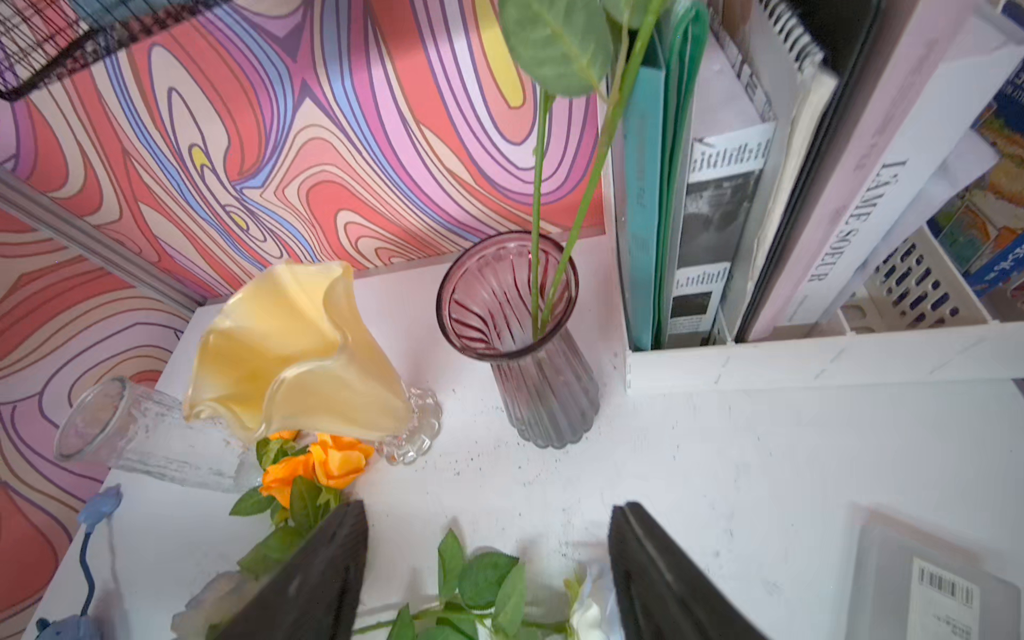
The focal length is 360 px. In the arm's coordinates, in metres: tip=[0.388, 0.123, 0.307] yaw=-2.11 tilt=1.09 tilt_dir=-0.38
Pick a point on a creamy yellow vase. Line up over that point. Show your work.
Creamy yellow vase: at (293, 383)
Going straight down, the gripper lands at: (586, 569)
Gap right in the image: about -0.167 m
Gap up in the image: about 0.091 m
Image right, in the arm's axes = (cos(yaw), sin(yaw)) = (cos(-2.11), sin(-2.11)) = (-0.513, -0.858)
Image up, in the arm's axes = (-sin(yaw), cos(yaw)) = (0.858, -0.513)
Move = gap right * image right + gap up * image up = -0.167 * (-0.513, -0.858) + 0.091 * (0.858, -0.513) = (0.164, 0.097) m
Target = tip + move = (0.388, 0.123) + (0.164, 0.097) = (0.552, 0.220) m
Length of the move = sqrt(0.164^2 + 0.097^2) = 0.191 m
Lined up already (within 0.02 m)? 0.191 >= 0.02, so no
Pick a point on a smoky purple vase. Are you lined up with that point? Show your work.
Smoky purple vase: at (545, 381)
Going straight down, the gripper lands at: (586, 569)
Gap right in the image: about -0.007 m
Gap up in the image: about 0.115 m
Image right, in the arm's axes = (cos(yaw), sin(yaw)) = (cos(-2.11), sin(-2.11)) = (-0.513, -0.858)
Image up, in the arm's axes = (-sin(yaw), cos(yaw)) = (0.858, -0.513)
Move = gap right * image right + gap up * image up = -0.007 * (-0.513, -0.858) + 0.115 * (0.858, -0.513) = (0.102, -0.053) m
Target = tip + move = (0.388, 0.123) + (0.102, -0.053) = (0.490, 0.070) m
Length of the move = sqrt(0.102^2 + (-0.053)^2) = 0.115 m
Lined up (within 0.02 m)? 0.115 >= 0.02, so no
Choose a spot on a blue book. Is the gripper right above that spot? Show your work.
Blue book: at (641, 118)
Going straight down, the gripper lands at: (586, 569)
Gap right in the image: about 0.068 m
Gap up in the image: about 0.148 m
Image right, in the arm's axes = (cos(yaw), sin(yaw)) = (cos(-2.11), sin(-2.11)) = (-0.513, -0.858)
Image up, in the arm's axes = (-sin(yaw), cos(yaw)) = (0.858, -0.513)
Move = gap right * image right + gap up * image up = 0.068 * (-0.513, -0.858) + 0.148 * (0.858, -0.513) = (0.092, -0.134) m
Target = tip + move = (0.388, 0.123) + (0.092, -0.134) = (0.480, -0.011) m
Length of the move = sqrt(0.092^2 + (-0.134)^2) = 0.163 m
Lined up (within 0.02 m)? 0.163 >= 0.02, so no
